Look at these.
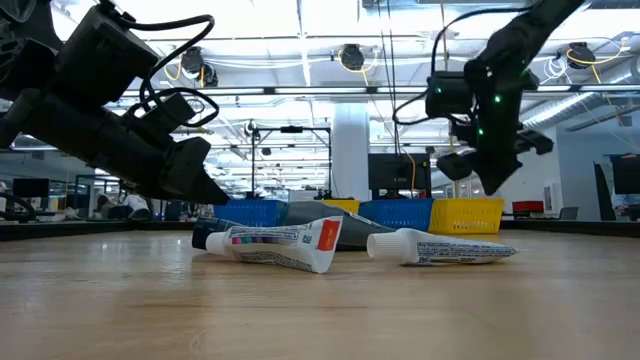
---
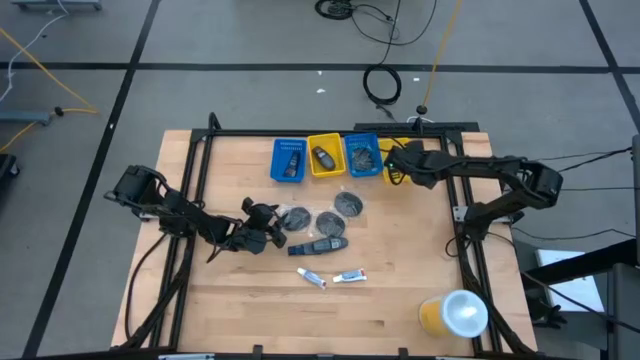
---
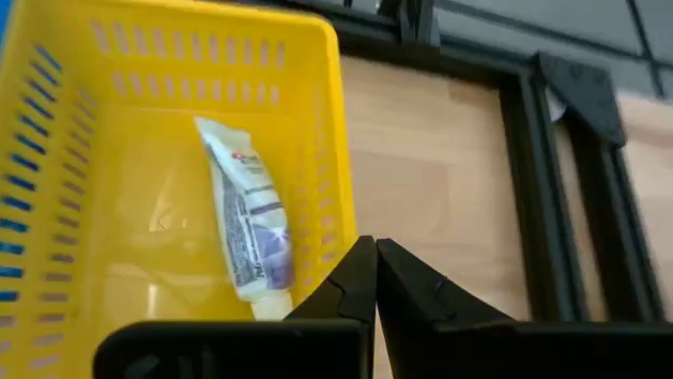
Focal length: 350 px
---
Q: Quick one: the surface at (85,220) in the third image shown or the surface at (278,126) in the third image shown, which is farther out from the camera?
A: The surface at (278,126) in the third image shown.
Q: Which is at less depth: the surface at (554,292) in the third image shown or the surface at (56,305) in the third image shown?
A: The surface at (56,305) in the third image shown.
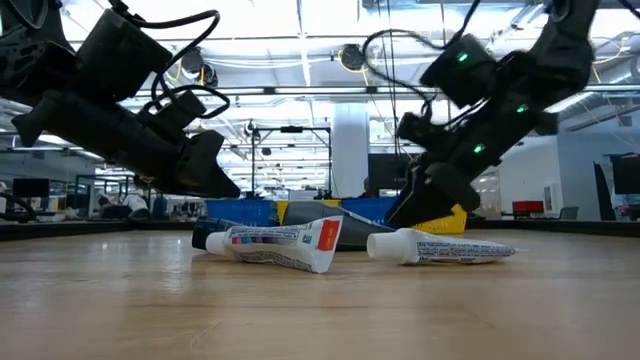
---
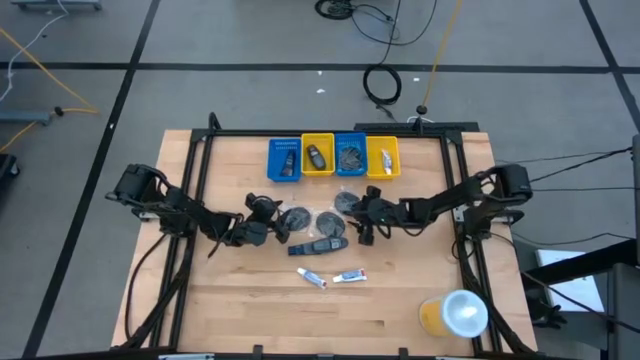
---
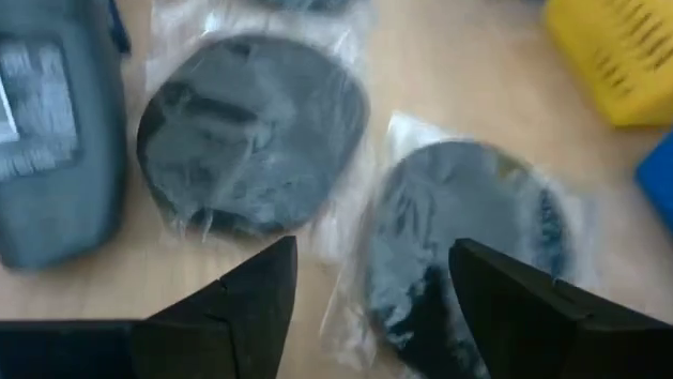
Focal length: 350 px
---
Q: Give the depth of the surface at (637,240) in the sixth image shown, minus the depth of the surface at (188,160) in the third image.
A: -4.7 cm.
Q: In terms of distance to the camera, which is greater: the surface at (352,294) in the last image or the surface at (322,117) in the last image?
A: The surface at (322,117) in the last image.
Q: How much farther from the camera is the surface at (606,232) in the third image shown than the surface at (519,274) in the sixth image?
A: 16.5 cm.
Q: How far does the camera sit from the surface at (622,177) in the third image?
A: Approximately 26.0 cm.
